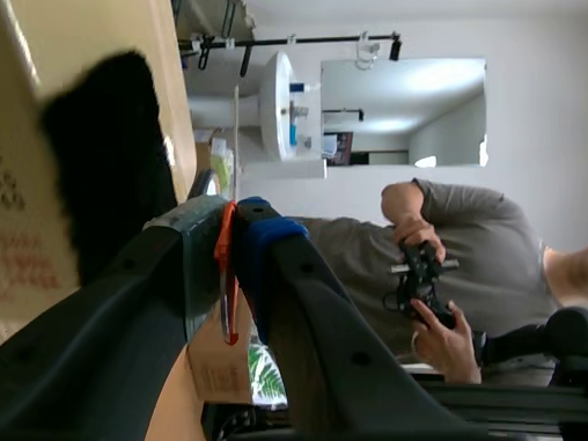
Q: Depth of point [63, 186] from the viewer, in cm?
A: It's 13.8 cm away.
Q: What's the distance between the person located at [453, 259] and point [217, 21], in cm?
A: It's about 172.6 cm.
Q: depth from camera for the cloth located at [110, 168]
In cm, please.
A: About 15.4 cm.
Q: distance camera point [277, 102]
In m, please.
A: The camera is 2.198 m from point [277, 102].
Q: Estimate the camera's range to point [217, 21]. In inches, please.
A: Around 85.1 in.
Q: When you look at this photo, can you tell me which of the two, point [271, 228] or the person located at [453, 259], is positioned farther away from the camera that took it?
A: The person located at [453, 259] is further away.
